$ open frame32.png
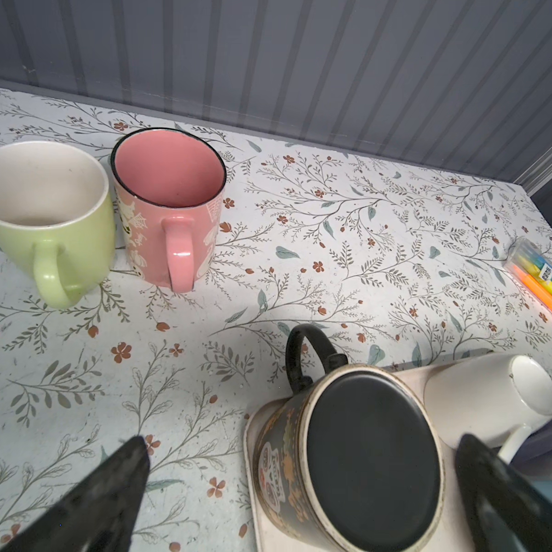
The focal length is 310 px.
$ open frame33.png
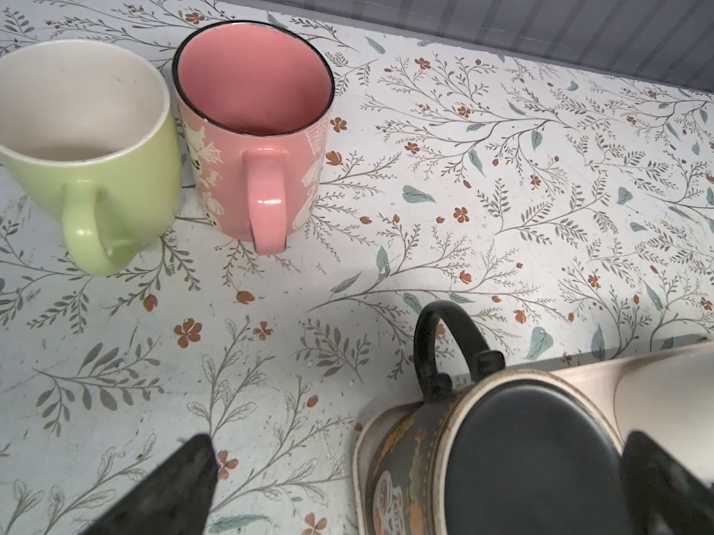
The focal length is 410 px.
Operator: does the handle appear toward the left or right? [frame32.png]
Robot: left
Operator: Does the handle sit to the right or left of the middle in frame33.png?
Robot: left
